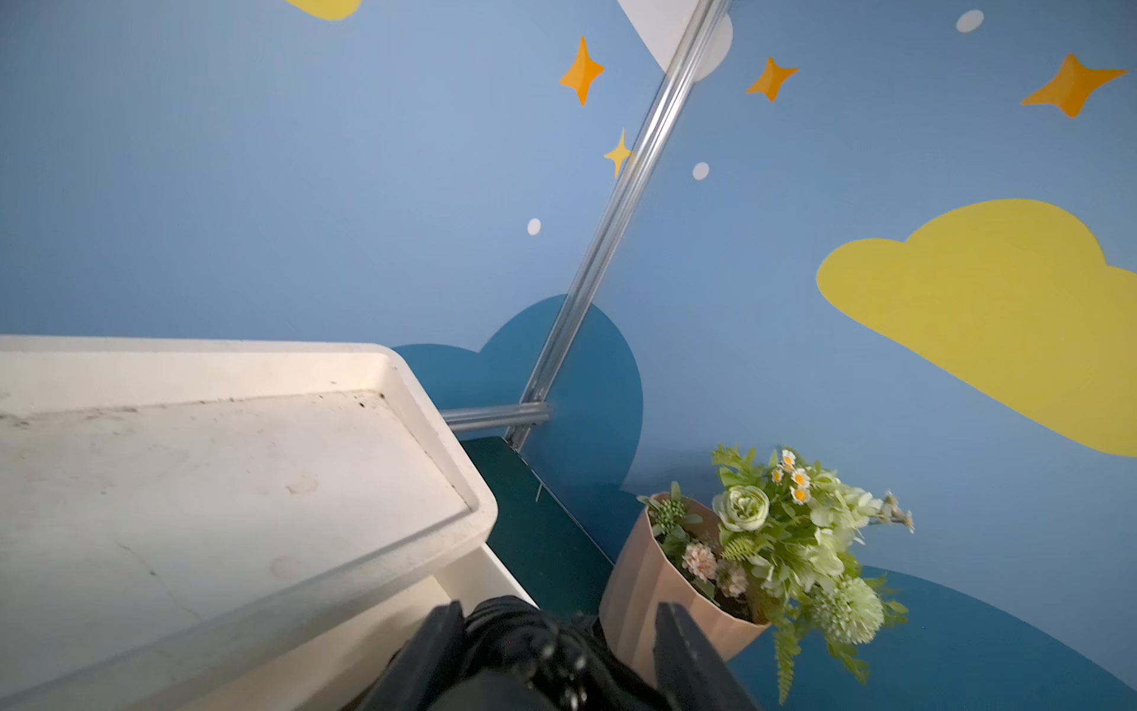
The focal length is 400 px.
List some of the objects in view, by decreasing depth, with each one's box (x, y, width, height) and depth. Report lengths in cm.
1. metal pole: [441, 402, 110, 32], 69.8 cm
2. metal pole: [506, 0, 224, 451], 59.2 cm
3. pink flower pot: [599, 498, 171, 188], 49.9 cm
4. green artificial flower bouquet: [640, 445, 274, 258], 43.0 cm

